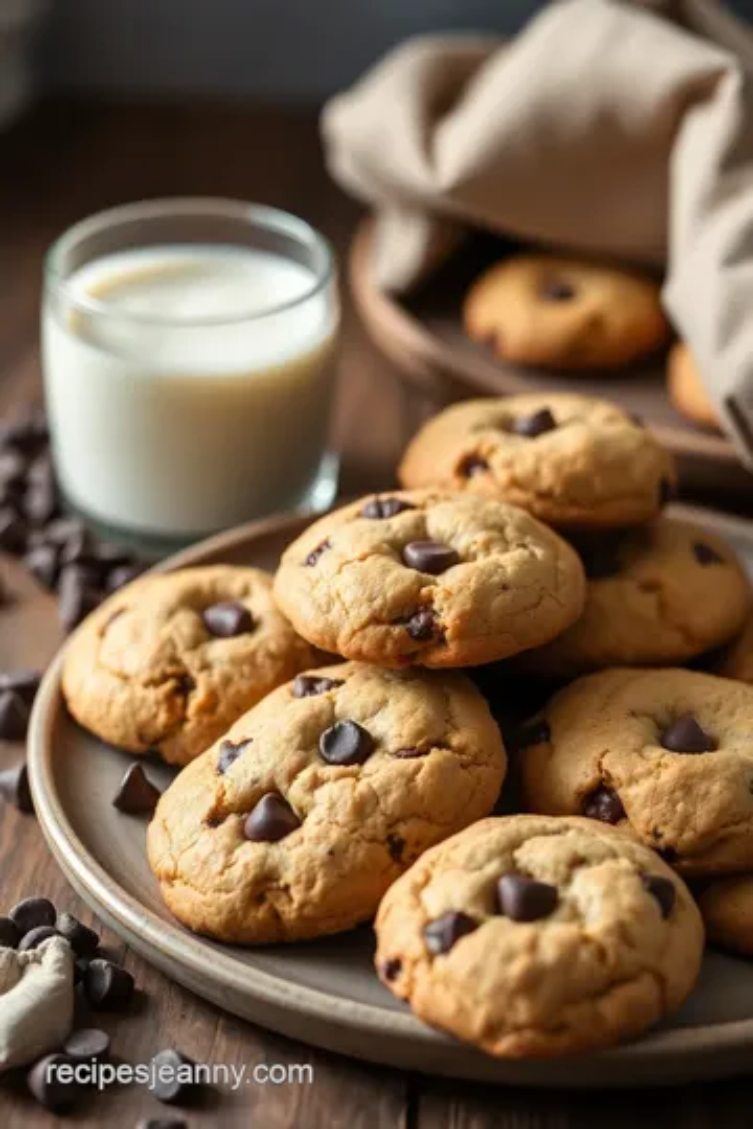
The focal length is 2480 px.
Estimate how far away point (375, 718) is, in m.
0.505
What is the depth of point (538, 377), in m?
0.669
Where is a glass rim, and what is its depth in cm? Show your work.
Position in the image: (187, 210)
Endpoints: (44, 260), (331, 247)
Apparent size = sqrt((331 - 44)**2 + (260 - 247)**2) = 287 px
Real size ~ 7.5 cm
Distance from the camera = focal length * real size / apparent size = 2480 * 7.5 / 287 = 64.8 cm
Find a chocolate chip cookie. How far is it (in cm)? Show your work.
Position in the image: (325, 801)
Endpoints: (166, 897), (484, 705)
Apparent size = sqrt((484 - 166)**2 + (897 - 705)**2) = 371 px
Real size ~ 7.4 cm
Distance from the camera = focal length * real size / apparent size = 2480 * 7.4 / 371 = 49.5 cm
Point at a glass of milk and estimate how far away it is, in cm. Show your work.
Position in the image: (189, 366)
Endpoints: (185, 542), (197, 199)
Apparent size = sqrt((197 - 185)**2 + (542 - 199)**2) = 343 px
Real size ~ 8.7 cm
Distance from the camera = focal length * real size / apparent size = 2480 * 8.7 / 343 = 62.9 cm
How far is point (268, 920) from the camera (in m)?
0.487
